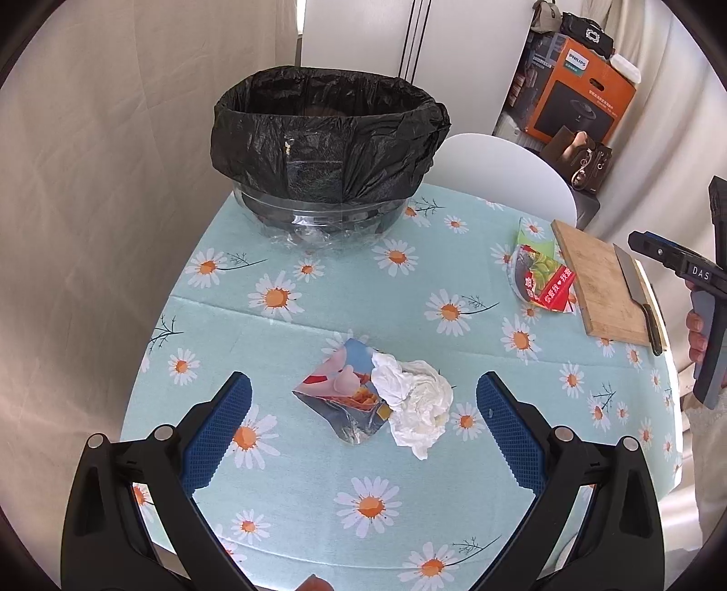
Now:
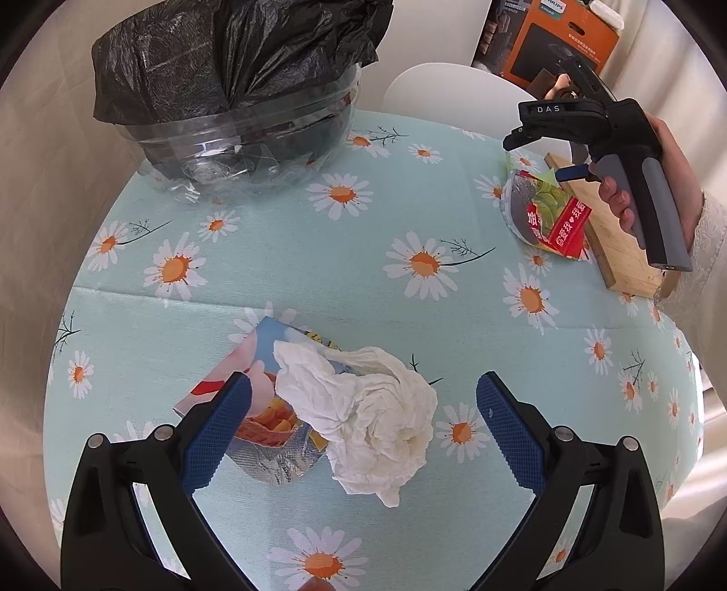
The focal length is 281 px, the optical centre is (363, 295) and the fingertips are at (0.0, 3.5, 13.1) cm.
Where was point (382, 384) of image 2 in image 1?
[426, 380]
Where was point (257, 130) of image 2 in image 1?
[355, 215]
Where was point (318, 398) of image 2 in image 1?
[393, 384]
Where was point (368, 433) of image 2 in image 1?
[417, 405]
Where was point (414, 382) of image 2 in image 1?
[443, 382]
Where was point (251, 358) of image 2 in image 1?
[342, 364]
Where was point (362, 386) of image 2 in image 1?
[415, 380]
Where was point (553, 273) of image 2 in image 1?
[541, 322]
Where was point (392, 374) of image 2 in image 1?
[431, 375]
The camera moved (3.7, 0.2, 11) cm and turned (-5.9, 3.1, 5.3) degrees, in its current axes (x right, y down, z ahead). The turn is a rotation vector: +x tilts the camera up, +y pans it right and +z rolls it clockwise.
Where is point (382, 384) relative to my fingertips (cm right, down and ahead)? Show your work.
Match in image 1: (426, 380)
Lens distortion: too large to triangulate
Depth ≈ 12.1 cm
Right of the camera = (x - centre x) · depth / focal length = (382 - 363) · 12.1 / 281 = 0.8 cm
Down from the camera = (y - centre y) · depth / focal length = (384 - 295) · 12.1 / 281 = 3.8 cm
From the fingertips = (right, down, depth) - fingertips = (0.8, 3.8, 12.1) - (0.0, 3.5, 13.1) = (0.8, 0.3, -1.0) cm
Between the fingers? yes
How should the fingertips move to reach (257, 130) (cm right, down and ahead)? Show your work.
Match in image 1: (355, 215)
Lens distortion: too large to triangulate
Depth ≈ 15.0 cm
Right of the camera ≈ -6.8 cm
Down from the camera ≈ -10.8 cm
From the fingertips = (right, down, depth) - fingertips = (-6.8, -10.8, 15.0) - (0.0, 3.5, 13.1) = (-6.8, -14.3, 1.9) cm
Between the fingers? no
